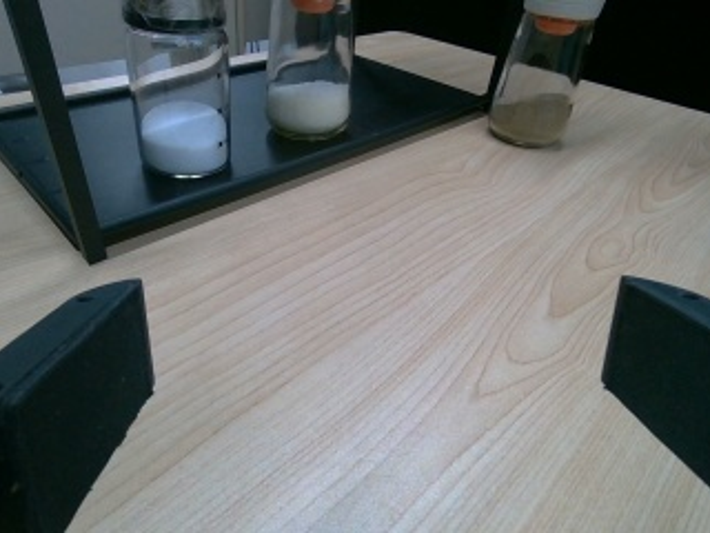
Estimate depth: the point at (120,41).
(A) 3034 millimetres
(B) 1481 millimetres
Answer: B
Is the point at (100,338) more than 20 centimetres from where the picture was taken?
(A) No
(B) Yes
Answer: A
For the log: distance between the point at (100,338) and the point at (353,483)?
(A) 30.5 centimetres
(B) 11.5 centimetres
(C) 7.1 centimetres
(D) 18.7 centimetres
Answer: B
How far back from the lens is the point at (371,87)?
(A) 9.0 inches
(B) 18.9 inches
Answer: B
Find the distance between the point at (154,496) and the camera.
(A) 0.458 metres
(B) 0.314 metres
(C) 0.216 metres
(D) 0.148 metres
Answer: D
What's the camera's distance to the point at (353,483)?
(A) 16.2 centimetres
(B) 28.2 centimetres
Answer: A
